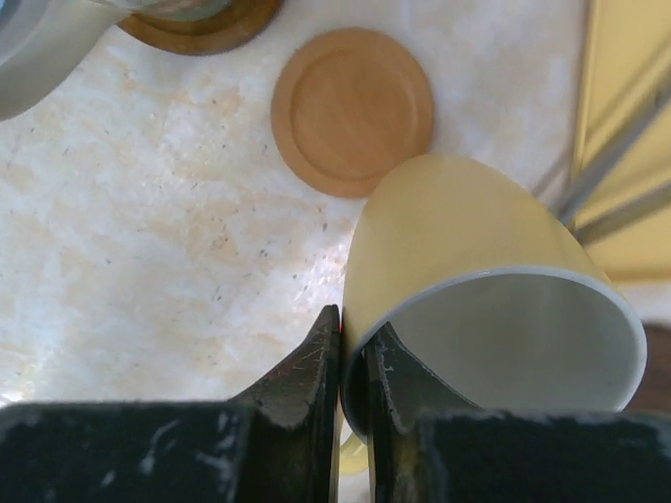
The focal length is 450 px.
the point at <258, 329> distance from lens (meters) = 0.298
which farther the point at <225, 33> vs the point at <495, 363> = point at <225, 33>
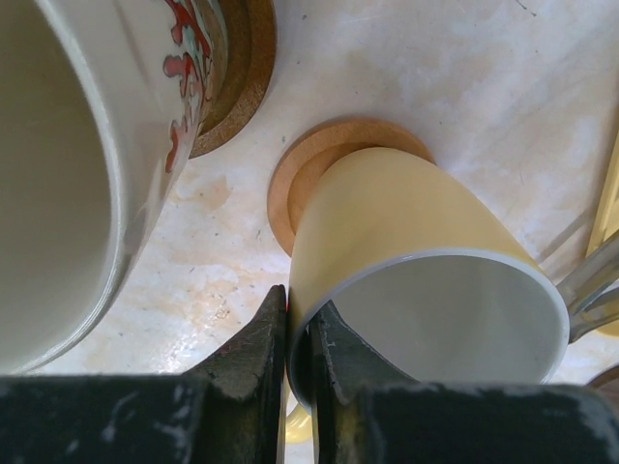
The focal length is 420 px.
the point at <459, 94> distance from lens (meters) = 0.193
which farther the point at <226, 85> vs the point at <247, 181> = point at <247, 181>
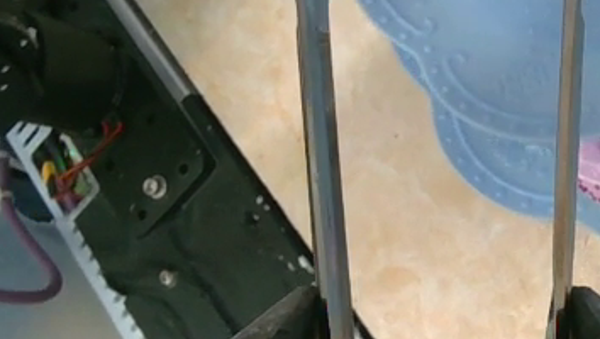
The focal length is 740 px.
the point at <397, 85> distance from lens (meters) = 0.387
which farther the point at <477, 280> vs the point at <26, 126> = point at <26, 126>
